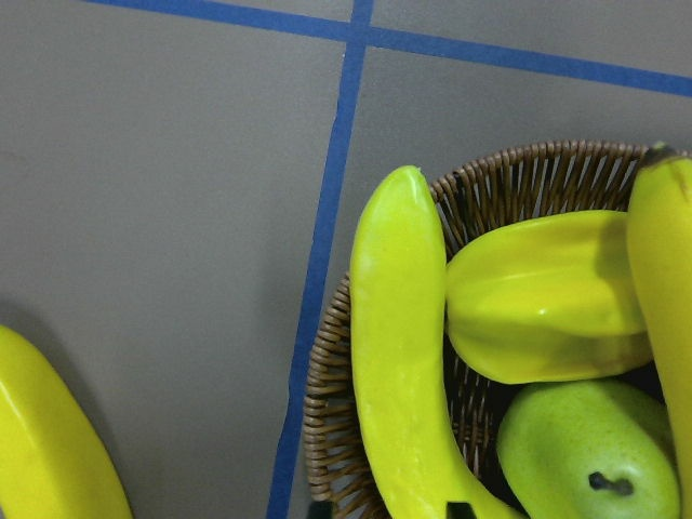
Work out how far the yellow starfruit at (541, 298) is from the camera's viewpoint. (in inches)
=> 7.0in.
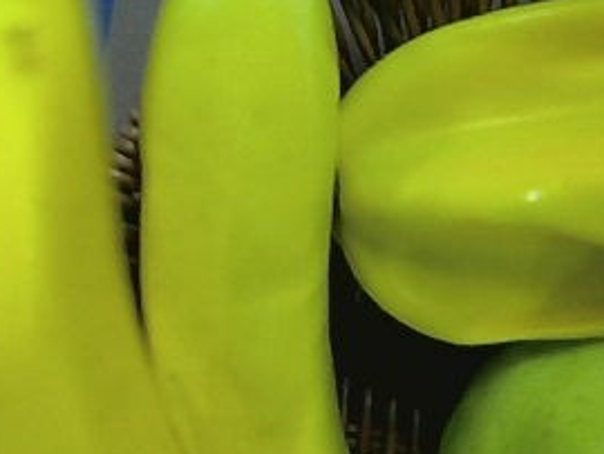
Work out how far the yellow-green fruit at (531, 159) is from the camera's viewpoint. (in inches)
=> 7.4in.
